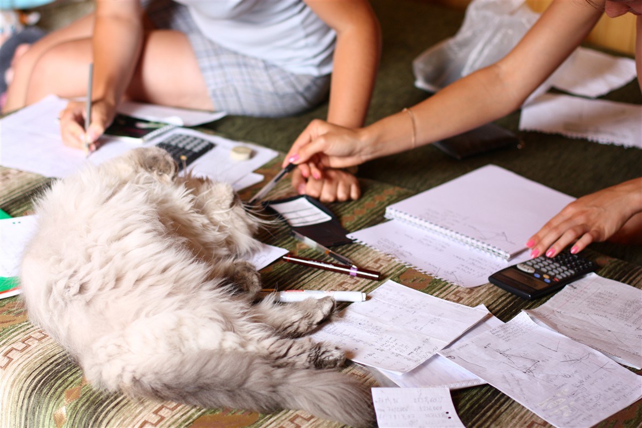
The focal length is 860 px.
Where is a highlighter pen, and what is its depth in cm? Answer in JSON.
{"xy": [313, 295], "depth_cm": 87.0}
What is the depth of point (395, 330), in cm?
83.4
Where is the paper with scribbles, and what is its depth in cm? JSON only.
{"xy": [433, 253], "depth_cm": 96.6}
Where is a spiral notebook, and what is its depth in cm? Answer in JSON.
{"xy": [484, 209], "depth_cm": 103.2}
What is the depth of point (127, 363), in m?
0.755
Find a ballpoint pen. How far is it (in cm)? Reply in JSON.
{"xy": [333, 267], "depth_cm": 92.3}
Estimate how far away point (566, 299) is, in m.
0.893
